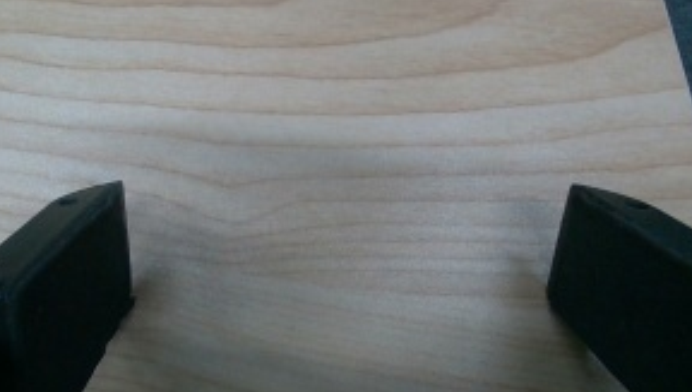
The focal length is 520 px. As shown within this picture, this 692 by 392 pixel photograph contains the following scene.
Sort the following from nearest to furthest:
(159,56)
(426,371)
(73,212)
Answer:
(73,212)
(426,371)
(159,56)

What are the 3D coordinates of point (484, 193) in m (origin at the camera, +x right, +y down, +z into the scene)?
(0.029, -0.001, 0.116)

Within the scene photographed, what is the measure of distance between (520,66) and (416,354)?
0.076m

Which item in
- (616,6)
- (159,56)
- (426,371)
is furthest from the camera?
(616,6)

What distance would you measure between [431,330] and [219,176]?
0.053 m

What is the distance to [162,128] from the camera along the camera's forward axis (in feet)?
0.378

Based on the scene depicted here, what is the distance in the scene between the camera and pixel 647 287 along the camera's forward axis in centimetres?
7.6

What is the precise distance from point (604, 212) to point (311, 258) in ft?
0.169

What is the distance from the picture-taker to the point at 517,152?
12.1 cm

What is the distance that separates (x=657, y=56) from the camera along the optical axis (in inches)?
5.43

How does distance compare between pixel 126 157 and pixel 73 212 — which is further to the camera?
pixel 126 157

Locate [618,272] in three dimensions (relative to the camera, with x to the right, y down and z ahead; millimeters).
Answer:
(39, 11, 81)

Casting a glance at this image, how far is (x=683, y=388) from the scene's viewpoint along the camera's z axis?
0.072m

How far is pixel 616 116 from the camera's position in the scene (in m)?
0.128

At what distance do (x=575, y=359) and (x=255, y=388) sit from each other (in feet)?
0.194

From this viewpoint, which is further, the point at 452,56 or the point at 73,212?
the point at 452,56

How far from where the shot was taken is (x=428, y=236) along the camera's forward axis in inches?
4.32

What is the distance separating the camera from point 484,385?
98mm

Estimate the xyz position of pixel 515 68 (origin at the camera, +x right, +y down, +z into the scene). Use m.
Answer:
(0.041, -0.031, 0.132)

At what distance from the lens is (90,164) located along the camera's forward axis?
4.30 inches

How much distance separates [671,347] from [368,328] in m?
0.047
